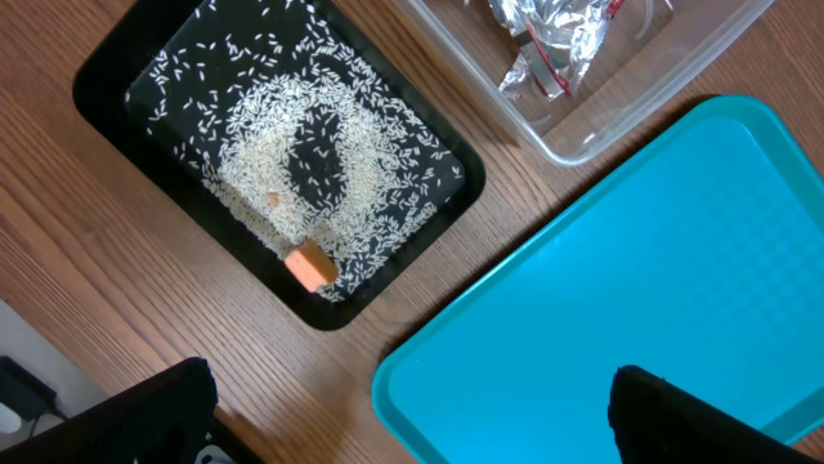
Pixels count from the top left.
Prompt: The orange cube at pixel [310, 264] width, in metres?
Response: 0.035 m.

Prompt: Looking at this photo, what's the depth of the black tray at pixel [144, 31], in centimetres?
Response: 30.7 cm.

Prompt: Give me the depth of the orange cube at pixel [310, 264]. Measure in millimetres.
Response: 322 mm.

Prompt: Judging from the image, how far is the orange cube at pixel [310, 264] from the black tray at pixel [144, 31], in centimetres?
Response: 21.2 cm.

